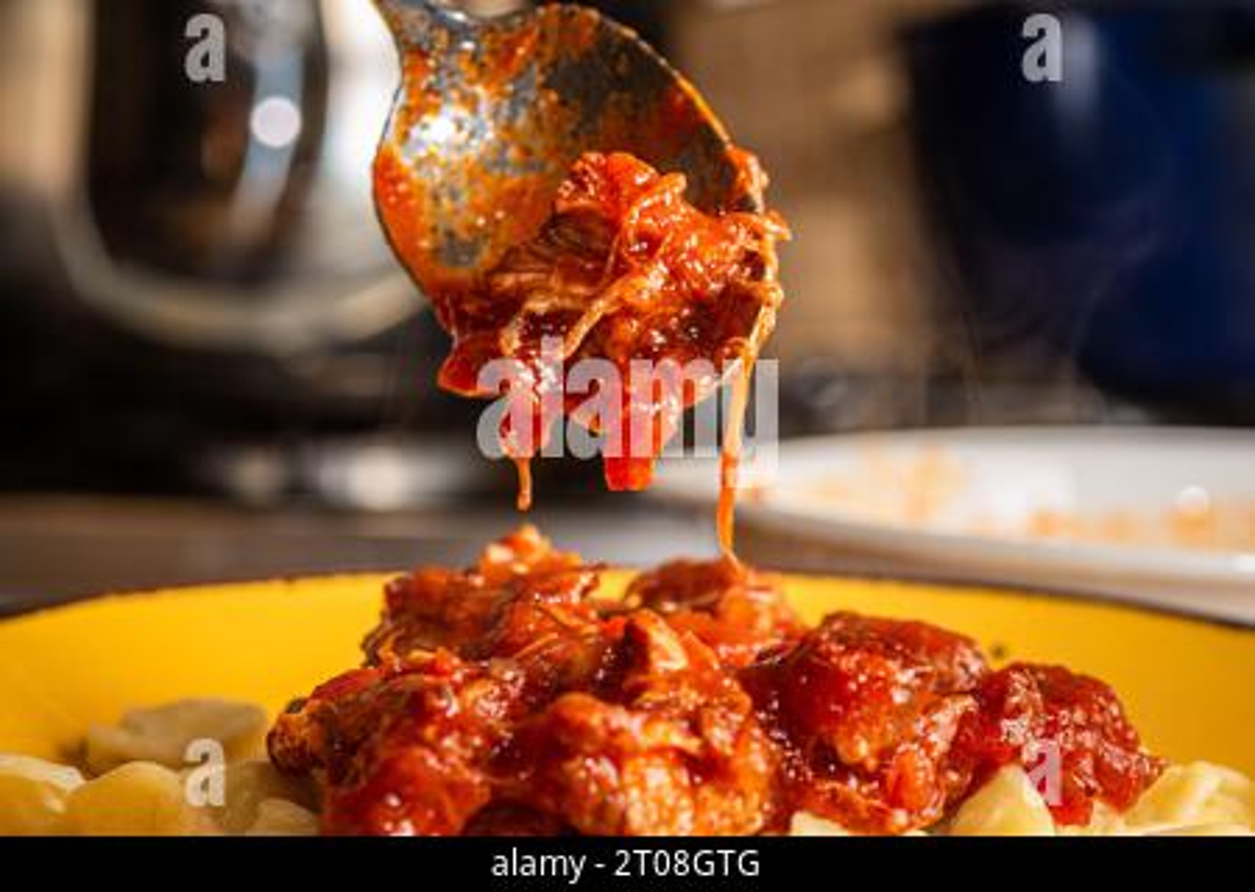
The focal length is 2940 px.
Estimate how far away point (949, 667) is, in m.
0.339
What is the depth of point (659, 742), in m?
0.306
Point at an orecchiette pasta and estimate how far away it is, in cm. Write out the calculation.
Pixel: (177, 734)
Endpoints: (87, 745), (263, 720)
Size in the image = √((263 − 87)² + (745 − 720)²) = 178 px
True size ≈ 2.2 cm
Depth = focal length × true size ÷ size in the image = 2940 × 2.2 ÷ 178 = 36.3 cm
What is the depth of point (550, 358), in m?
0.337
